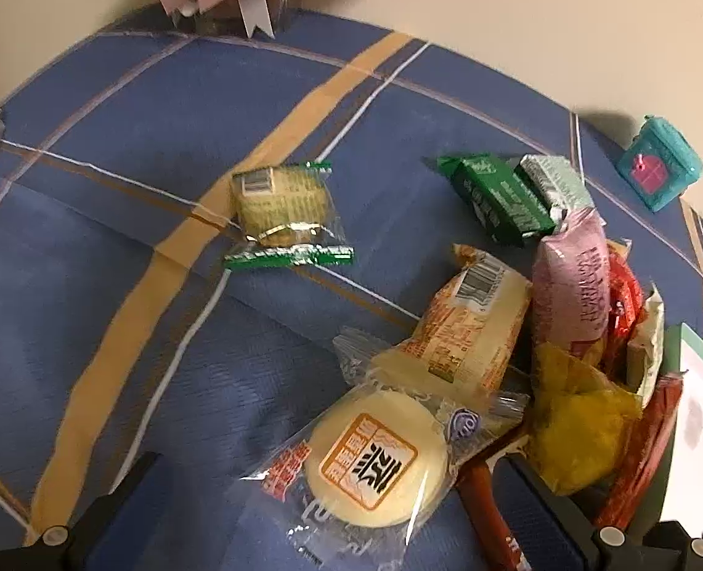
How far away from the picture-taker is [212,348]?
6.89 inches

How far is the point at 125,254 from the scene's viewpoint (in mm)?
193

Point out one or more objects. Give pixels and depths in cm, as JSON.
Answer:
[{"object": "blue checked tablecloth", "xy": [55, 319], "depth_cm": 16.7}]

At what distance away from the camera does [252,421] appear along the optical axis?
0.528 feet

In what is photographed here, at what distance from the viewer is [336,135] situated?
26.7 cm

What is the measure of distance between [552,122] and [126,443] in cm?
46.6

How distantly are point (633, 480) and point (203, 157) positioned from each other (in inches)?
12.36

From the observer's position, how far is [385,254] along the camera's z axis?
8.61 inches

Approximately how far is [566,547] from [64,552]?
0.351 ft

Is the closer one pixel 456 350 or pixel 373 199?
pixel 456 350

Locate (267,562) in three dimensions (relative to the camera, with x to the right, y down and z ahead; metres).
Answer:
(-0.036, 0.119, 0.129)

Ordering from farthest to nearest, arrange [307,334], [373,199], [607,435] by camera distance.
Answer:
[373,199] → [307,334] → [607,435]

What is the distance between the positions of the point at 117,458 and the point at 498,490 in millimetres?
163

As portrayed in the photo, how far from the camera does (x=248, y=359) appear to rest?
0.576 feet

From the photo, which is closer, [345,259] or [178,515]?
[178,515]

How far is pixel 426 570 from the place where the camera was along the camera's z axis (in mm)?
137

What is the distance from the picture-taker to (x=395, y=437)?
0.119 m

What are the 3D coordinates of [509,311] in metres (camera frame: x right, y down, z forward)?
(0.076, 0.010, 0.171)
